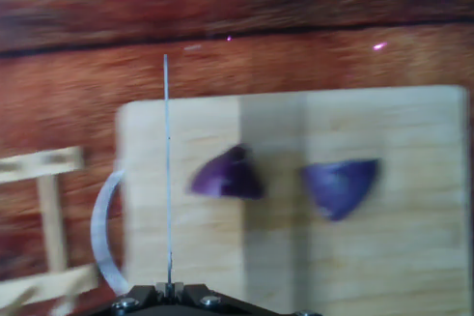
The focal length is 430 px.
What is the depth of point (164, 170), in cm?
41.0
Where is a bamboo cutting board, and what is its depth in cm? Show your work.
Location: (373, 269)
Edge pixels: (316, 92), (324, 315)
Size in the image = √((324 - 316)² + (315 - 92)²) = 223 px
Physical size ≈ 21.4 cm
Depth = focal length × physical size / size in the image = 430 × 21.4 / 223 = 41.3 cm
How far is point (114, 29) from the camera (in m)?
0.428
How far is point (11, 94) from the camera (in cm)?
42.0
